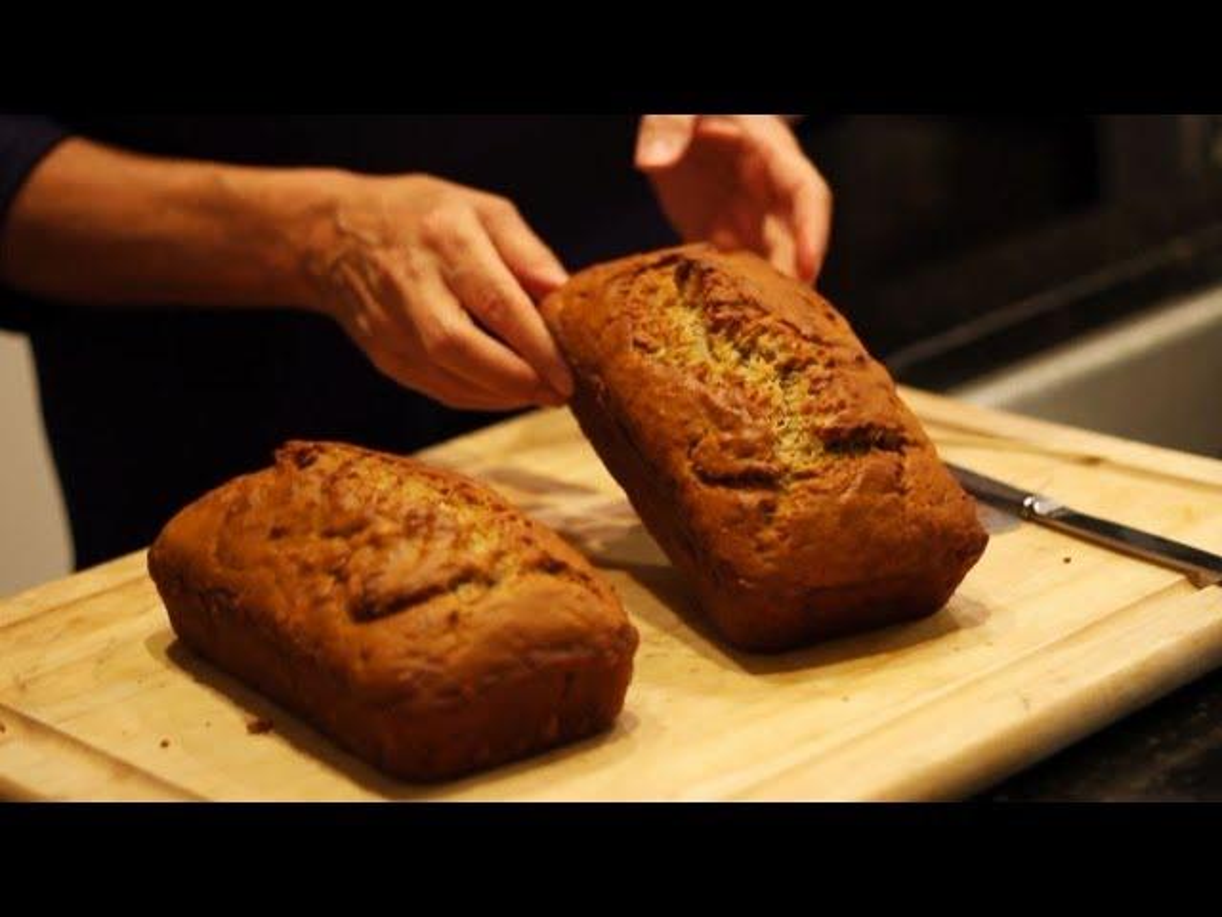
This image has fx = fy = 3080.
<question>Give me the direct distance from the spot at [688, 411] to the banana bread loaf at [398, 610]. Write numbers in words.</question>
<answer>seventeen centimetres</answer>
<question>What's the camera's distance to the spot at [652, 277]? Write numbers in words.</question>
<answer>one hundred thirty-one centimetres</answer>
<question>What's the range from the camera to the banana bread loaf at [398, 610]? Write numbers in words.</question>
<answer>one hundred fifteen centimetres</answer>
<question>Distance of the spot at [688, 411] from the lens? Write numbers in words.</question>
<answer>one hundred twenty-five centimetres</answer>
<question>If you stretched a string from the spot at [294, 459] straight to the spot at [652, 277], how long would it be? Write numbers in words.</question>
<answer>eighteen centimetres</answer>
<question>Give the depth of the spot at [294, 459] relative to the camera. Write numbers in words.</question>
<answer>one hundred twenty-four centimetres</answer>
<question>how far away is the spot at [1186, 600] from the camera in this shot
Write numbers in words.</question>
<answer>one hundred twenty-three centimetres</answer>
